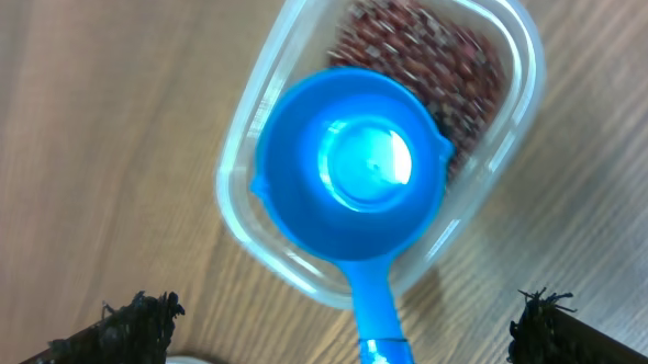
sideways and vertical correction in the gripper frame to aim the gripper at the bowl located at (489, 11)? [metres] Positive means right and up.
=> (0.057, 0.076)
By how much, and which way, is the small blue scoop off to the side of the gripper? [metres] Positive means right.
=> 0.003
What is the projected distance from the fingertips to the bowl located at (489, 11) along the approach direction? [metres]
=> 0.088
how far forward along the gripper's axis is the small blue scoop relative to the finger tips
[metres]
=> 0.110
